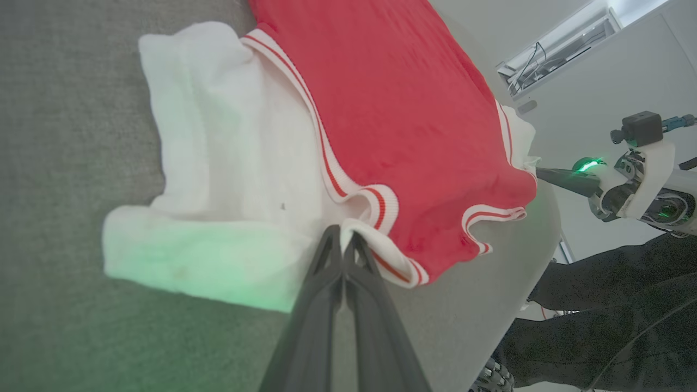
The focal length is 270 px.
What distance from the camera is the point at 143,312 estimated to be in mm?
104

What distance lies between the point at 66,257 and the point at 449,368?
0.768 ft

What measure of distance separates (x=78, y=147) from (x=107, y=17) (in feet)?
0.268

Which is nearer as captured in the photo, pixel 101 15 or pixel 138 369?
pixel 138 369

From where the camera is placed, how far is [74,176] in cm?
10.5

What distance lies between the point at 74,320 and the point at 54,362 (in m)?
0.014

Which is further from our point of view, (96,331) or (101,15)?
(101,15)

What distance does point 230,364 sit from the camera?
0.116m

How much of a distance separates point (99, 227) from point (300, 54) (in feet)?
0.473

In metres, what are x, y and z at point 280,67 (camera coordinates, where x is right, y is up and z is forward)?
(-0.042, 0.077, 0.171)

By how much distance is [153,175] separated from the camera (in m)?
0.121

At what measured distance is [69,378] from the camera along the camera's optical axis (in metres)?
0.086

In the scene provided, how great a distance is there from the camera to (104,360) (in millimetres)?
93

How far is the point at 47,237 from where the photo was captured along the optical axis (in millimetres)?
94

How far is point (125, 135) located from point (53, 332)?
0.268 ft

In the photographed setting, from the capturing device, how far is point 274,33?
180 millimetres

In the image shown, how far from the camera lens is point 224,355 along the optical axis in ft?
0.378

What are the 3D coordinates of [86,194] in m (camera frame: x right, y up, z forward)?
(-0.105, -0.002, 0.105)

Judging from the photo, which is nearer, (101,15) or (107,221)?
(107,221)

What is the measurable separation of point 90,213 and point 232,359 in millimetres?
84

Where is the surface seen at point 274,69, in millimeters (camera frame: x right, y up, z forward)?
(-46, 76, 170)
